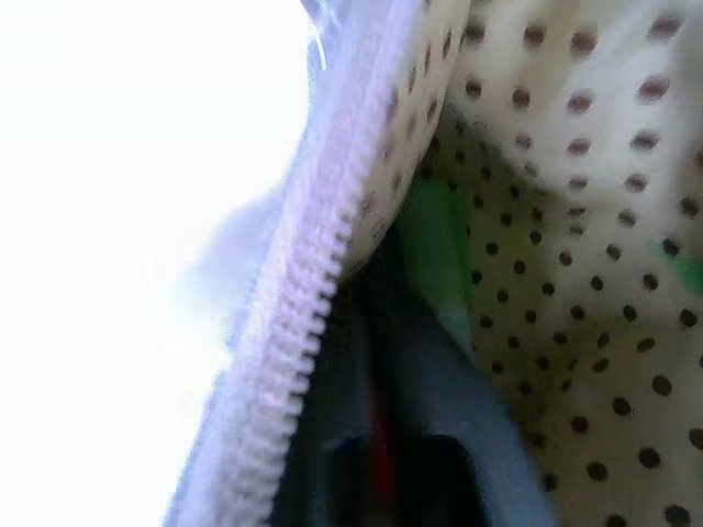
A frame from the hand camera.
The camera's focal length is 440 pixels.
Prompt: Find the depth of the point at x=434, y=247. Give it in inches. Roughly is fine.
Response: 4

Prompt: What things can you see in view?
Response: A zippered pouch with a dotted lining, something green, and dark shapes inside

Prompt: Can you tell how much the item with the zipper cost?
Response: I can't tell its price from this photo.

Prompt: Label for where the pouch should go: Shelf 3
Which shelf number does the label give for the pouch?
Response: The label says the pouch should go on shelf 3.

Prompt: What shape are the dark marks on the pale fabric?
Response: Round or oval dots

